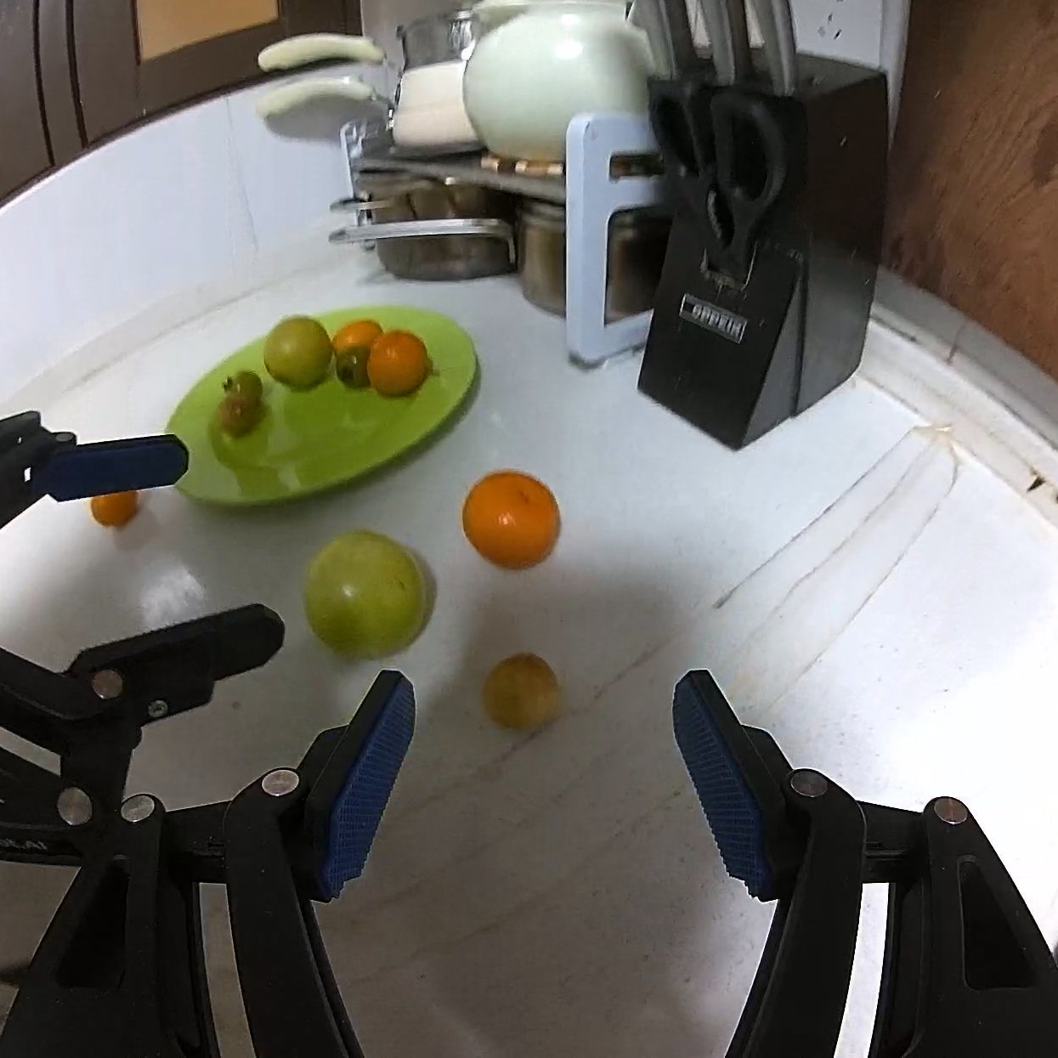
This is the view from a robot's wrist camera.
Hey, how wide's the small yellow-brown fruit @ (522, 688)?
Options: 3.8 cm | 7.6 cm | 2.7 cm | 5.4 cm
2.7 cm
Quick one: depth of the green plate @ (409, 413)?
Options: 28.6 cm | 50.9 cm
28.6 cm
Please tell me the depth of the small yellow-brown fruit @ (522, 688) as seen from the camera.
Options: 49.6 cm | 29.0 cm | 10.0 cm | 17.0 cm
17.0 cm
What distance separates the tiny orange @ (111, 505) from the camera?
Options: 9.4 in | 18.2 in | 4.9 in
9.4 in
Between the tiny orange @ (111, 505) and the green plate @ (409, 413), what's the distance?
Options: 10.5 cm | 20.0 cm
20.0 cm
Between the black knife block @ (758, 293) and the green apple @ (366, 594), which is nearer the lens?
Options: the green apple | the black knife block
the green apple
